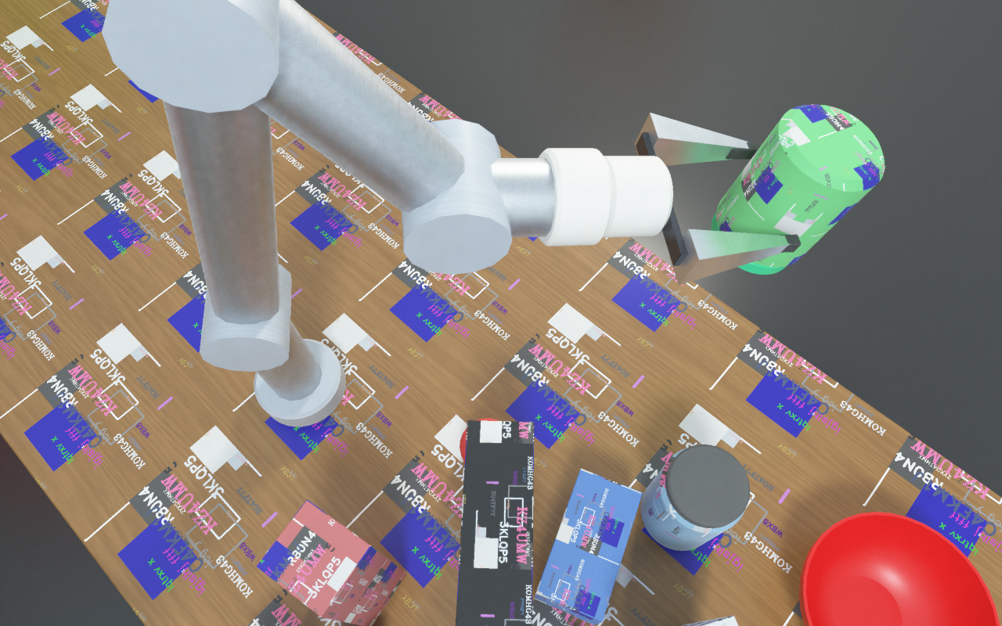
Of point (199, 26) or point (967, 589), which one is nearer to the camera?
point (199, 26)

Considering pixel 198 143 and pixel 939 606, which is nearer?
pixel 198 143

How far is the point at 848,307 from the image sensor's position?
1582 millimetres

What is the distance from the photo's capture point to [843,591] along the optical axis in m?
0.696

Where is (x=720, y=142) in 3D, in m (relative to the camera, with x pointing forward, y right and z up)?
(0.564, 0.185, 0.144)

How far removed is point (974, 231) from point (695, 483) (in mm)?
1504

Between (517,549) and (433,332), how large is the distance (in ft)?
1.242

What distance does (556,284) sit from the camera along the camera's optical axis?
2.875 ft

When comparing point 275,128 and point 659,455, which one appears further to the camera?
point 275,128

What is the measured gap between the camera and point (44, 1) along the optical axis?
1.154 m

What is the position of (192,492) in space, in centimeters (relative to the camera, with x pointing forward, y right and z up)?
(76.1, -35.2, -20.5)

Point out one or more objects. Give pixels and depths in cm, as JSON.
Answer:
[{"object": "box", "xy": [589, 548], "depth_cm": 65.5}]

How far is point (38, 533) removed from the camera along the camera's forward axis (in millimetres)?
1382

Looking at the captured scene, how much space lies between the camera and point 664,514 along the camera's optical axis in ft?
2.104

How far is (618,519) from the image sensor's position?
0.666 metres

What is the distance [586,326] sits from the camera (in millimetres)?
847

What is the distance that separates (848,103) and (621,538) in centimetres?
169.6

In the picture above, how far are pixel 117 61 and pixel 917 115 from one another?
2075mm
